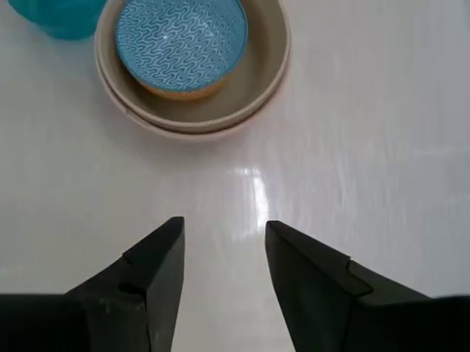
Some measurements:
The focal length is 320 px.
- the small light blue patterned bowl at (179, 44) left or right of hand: left
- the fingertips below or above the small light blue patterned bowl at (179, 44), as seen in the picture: below
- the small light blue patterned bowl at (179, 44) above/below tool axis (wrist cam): 0.069 metres up
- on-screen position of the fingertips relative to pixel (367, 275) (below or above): above
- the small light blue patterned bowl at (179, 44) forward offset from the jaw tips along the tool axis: 0.230 metres
